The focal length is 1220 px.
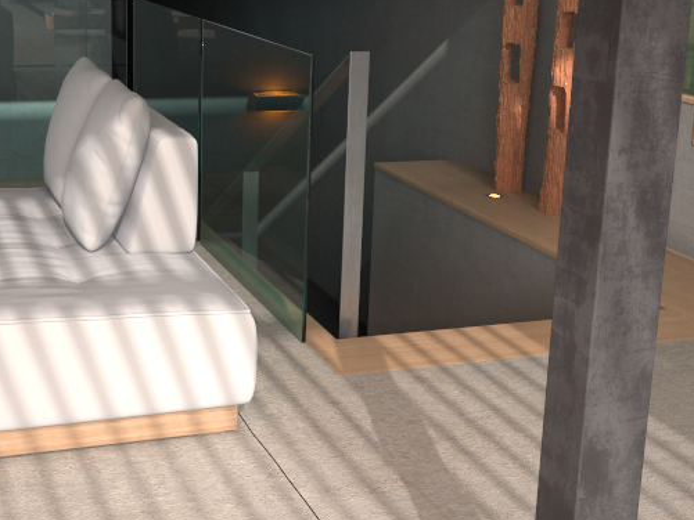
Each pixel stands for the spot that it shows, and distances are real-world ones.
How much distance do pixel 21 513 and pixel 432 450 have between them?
3.67 ft

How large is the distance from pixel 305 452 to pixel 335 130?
244 inches

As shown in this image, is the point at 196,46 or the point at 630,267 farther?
the point at 196,46

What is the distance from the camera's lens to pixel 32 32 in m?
6.23

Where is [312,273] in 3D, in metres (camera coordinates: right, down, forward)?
(-0.29, 0.11, 10.06)

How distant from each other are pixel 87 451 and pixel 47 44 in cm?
352

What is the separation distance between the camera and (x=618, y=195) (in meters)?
1.91

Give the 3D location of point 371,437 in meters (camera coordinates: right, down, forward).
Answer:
(0.07, 0.50, 3.45)

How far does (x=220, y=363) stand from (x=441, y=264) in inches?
132

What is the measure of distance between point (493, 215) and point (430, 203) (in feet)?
1.95

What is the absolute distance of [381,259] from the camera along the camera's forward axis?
23.9 ft

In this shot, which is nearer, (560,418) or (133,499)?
(560,418)

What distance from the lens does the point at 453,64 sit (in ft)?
24.4

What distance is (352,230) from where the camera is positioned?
4.25 meters

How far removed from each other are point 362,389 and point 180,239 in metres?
0.73

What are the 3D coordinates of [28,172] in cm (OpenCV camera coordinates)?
(-169, -47, 641)

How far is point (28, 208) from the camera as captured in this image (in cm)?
426

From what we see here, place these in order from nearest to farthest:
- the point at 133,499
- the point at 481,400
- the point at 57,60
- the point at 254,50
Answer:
the point at 133,499, the point at 481,400, the point at 254,50, the point at 57,60

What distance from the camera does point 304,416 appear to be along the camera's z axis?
3567mm

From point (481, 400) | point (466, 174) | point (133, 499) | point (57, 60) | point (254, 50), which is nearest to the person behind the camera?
point (133, 499)

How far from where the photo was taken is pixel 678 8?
1862mm

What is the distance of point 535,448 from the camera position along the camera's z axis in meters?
3.43

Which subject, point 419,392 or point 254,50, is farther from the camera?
point 254,50
